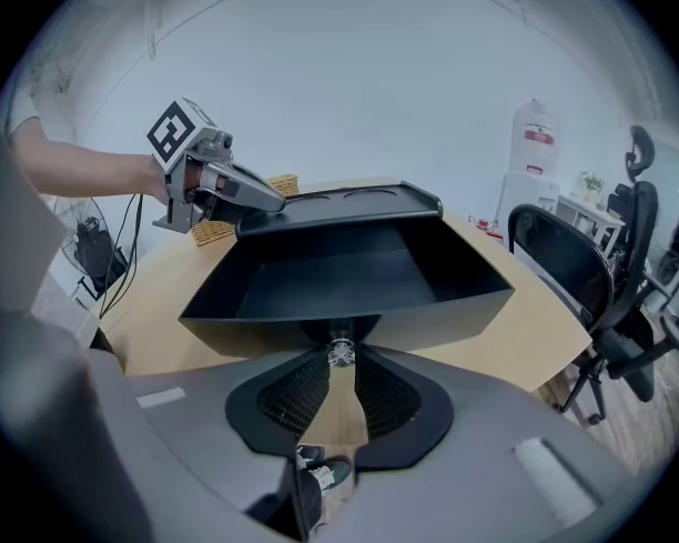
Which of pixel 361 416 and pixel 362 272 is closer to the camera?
pixel 361 416

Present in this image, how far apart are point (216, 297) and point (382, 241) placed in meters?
0.19

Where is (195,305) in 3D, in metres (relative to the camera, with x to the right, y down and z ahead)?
(-0.131, 0.032, 0.125)

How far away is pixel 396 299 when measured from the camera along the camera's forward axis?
160 millimetres

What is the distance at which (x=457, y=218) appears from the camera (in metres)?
0.30

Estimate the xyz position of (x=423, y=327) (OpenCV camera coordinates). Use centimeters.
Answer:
(5.9, 4.0, 10.8)

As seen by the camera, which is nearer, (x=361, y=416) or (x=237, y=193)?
(x=361, y=416)

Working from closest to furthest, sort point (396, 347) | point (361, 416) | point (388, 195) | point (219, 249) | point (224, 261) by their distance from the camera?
1. point (361, 416)
2. point (396, 347)
3. point (224, 261)
4. point (388, 195)
5. point (219, 249)

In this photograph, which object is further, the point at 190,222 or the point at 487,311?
the point at 190,222

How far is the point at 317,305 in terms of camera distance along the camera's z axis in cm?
16.8

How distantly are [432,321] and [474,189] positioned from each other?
123.4 centimetres

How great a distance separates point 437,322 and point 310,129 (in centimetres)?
99.4

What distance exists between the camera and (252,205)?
0.18 m

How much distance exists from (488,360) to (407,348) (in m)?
0.07

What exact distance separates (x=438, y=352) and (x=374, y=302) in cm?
7.3

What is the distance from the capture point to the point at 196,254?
325mm

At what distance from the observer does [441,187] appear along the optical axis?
33.84 inches

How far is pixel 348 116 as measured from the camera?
2.149ft

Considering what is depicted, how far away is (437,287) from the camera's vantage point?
0.16 meters

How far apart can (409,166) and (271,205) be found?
93.0cm

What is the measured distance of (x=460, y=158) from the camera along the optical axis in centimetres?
73.8

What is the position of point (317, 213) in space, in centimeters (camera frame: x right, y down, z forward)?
(-2.6, -7.0, 19.5)

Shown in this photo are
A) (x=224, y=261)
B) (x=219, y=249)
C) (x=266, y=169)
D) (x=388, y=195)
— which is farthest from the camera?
(x=266, y=169)
